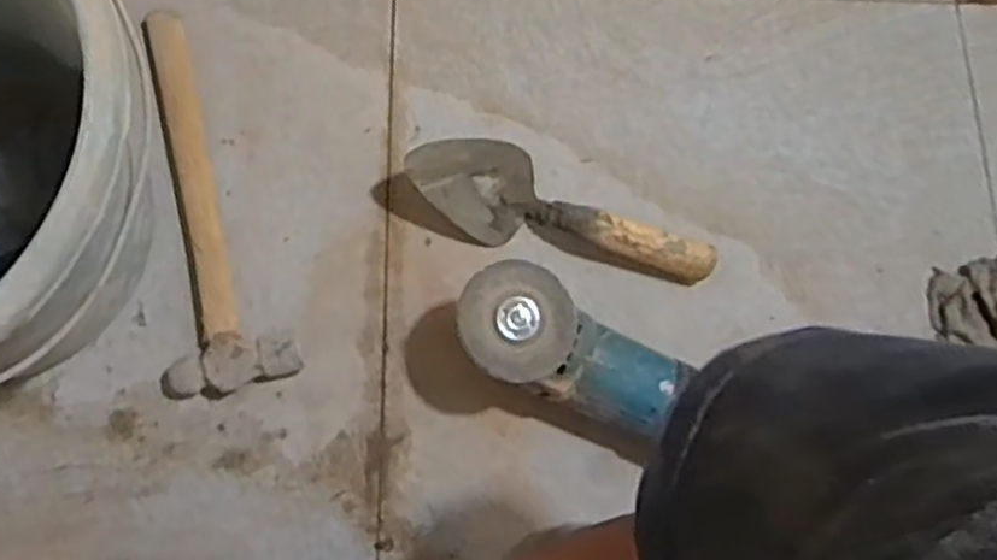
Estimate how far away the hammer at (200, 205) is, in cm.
68.6
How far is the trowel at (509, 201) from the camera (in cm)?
67.5
